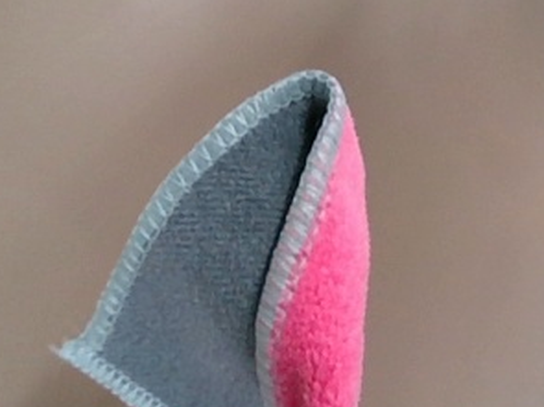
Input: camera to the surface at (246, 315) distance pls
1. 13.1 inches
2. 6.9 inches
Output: 2
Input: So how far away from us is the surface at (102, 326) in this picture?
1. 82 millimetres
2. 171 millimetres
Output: 2
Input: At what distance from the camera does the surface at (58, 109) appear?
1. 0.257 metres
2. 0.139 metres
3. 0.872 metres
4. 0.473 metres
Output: 4
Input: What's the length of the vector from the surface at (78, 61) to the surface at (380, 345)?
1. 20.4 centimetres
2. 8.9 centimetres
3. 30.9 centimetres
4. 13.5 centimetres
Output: 3
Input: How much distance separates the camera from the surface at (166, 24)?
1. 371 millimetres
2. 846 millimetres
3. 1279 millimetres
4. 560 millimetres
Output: 4
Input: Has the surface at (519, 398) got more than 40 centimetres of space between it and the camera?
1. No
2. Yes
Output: 2
